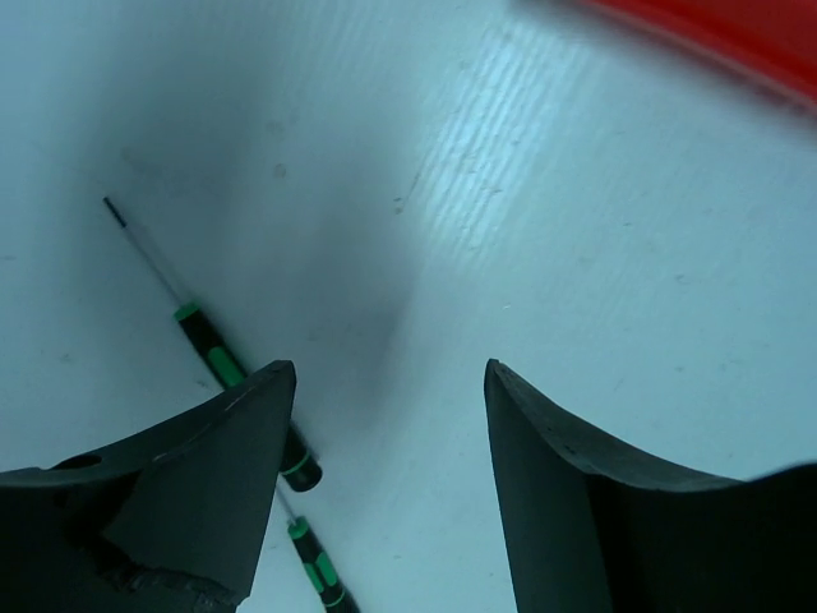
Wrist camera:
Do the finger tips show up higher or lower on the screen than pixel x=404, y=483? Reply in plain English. The finger tips are higher in the picture.
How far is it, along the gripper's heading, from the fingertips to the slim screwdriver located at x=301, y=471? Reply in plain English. It's 0.8 cm.
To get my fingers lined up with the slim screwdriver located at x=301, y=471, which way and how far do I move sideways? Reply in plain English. Best guess: 4.4 cm to the left.
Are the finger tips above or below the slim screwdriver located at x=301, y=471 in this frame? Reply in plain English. The finger tips appear above the slim screwdriver located at x=301, y=471 in the frame.
